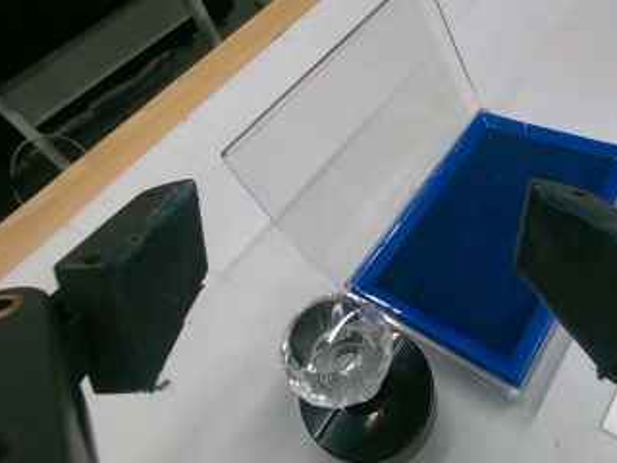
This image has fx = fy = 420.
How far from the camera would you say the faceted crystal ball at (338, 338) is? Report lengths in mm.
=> 123
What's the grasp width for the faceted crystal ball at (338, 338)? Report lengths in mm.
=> 32
